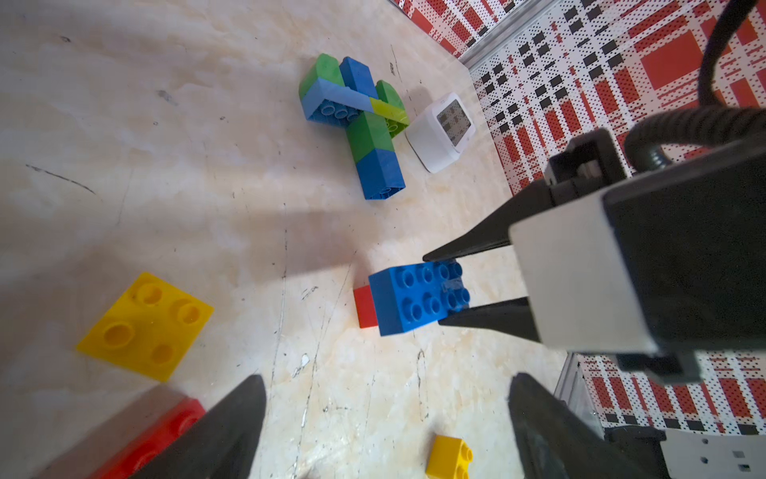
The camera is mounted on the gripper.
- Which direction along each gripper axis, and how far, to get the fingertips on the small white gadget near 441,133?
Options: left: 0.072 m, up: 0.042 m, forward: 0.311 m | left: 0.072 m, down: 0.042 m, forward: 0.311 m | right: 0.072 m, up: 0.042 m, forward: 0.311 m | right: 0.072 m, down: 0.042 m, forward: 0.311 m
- right: 0.072 m, up: 0.042 m, forward: 0.311 m
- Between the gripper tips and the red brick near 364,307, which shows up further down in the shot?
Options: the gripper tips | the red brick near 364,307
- the gripper tips
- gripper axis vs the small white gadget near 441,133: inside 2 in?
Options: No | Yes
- No
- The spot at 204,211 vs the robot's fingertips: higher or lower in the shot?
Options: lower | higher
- higher
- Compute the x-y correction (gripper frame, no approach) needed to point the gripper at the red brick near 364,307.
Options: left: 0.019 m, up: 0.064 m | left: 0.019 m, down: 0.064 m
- left: 0.019 m, down: 0.064 m
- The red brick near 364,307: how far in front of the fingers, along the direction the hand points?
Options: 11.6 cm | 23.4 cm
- 11.6 cm
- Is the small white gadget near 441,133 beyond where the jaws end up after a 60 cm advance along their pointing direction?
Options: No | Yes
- No
